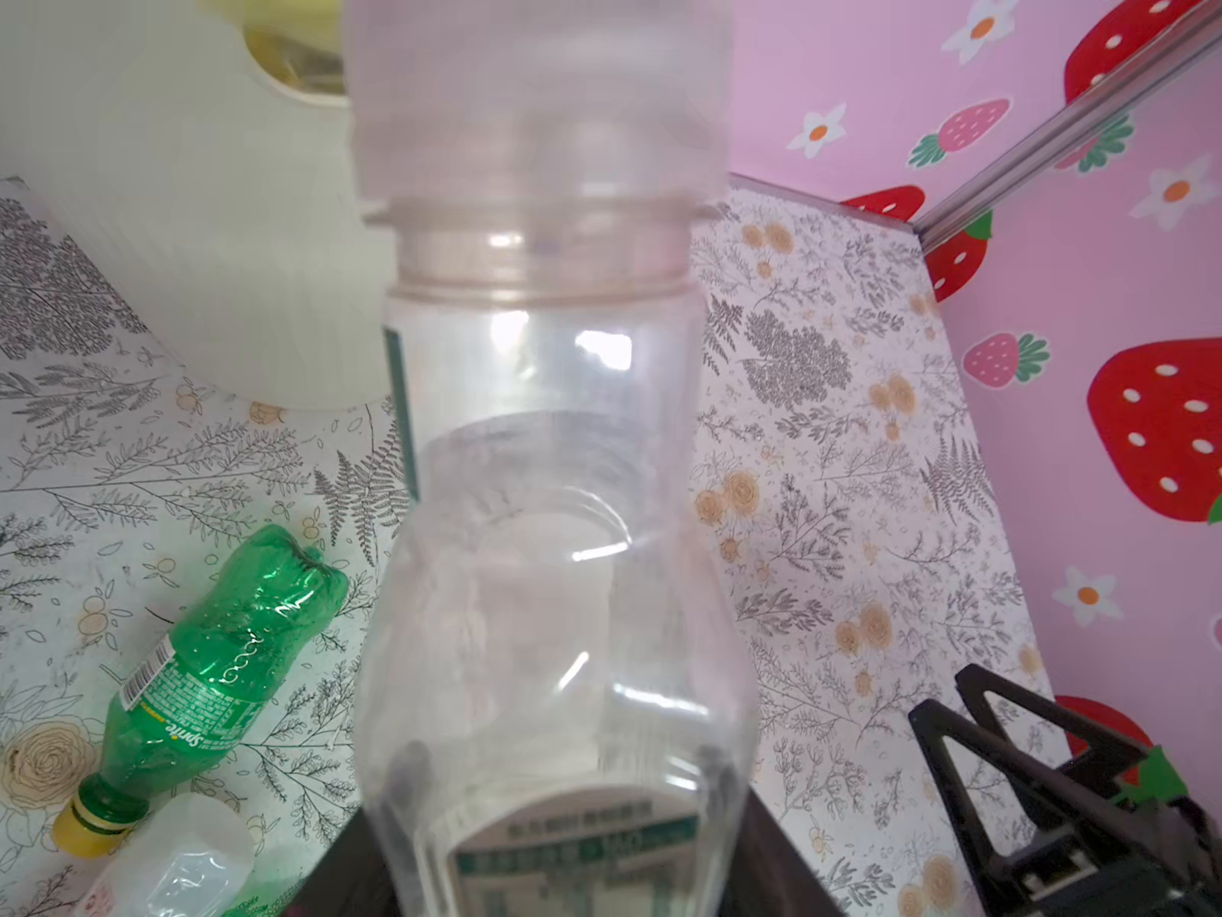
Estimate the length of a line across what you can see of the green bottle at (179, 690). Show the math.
Real span ≈ 5.9 cm
Edges: (144, 661), (239, 741)
Span in pixels = √((239 − 144)² + (741 − 661)²) = 124 px
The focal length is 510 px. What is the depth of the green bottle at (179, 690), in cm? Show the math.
Depth = focal length × real span / span in pixels = 510 × 5.9 / 124 = 24.3 cm
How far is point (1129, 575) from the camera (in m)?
0.552
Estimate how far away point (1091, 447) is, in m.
0.581
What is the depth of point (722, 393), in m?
0.498
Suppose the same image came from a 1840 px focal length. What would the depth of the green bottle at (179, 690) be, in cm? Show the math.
Depth = focal length × real span / span in pixels = 1840 × 5.9 / 124 = 87.5 cm
